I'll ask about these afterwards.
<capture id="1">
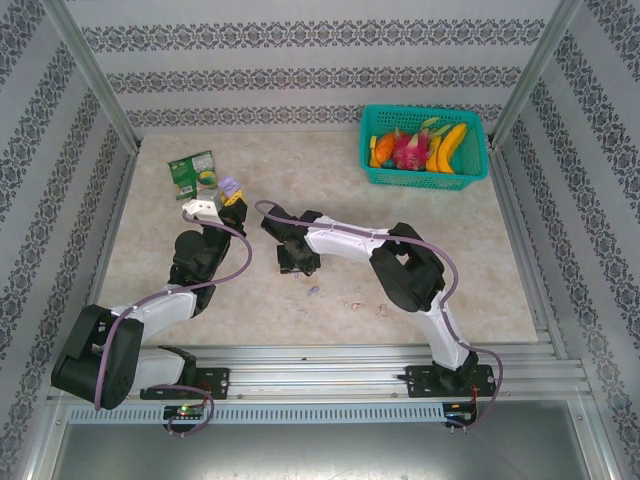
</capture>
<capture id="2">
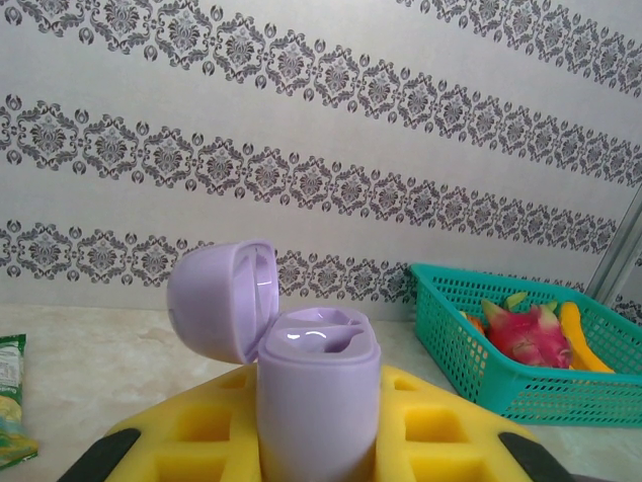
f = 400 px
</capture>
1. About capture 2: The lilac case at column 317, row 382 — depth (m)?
0.059 m
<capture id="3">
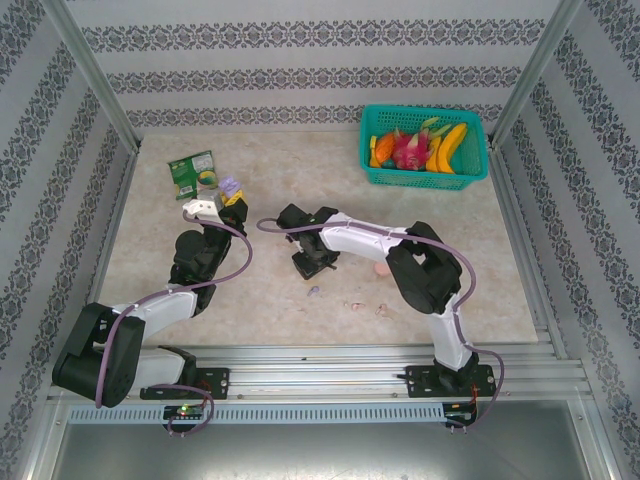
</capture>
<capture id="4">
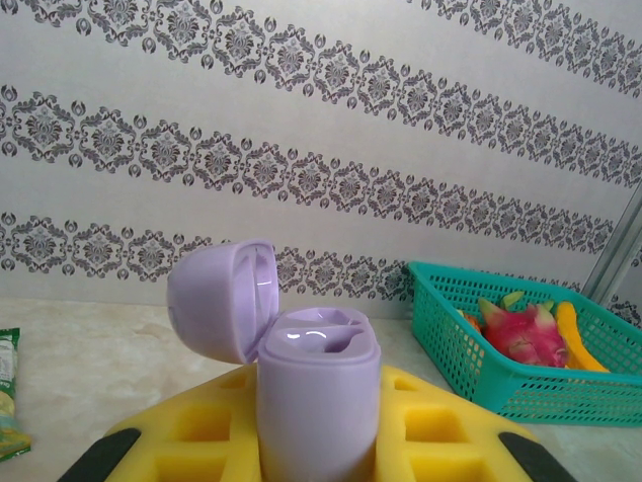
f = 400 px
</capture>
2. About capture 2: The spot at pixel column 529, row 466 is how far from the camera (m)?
0.056 m
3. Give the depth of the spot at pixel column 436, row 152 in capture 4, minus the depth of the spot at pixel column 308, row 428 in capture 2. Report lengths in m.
0.512 m
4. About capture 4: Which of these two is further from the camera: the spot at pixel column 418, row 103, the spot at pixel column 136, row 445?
the spot at pixel column 418, row 103
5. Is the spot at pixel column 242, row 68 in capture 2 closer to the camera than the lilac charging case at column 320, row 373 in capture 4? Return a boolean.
false
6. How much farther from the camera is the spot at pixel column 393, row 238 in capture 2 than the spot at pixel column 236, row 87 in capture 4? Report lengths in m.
0.150 m
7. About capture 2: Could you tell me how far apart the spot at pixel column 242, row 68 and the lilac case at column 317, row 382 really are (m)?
0.455 m
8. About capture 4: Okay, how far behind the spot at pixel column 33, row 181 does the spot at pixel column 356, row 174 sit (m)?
0.122 m
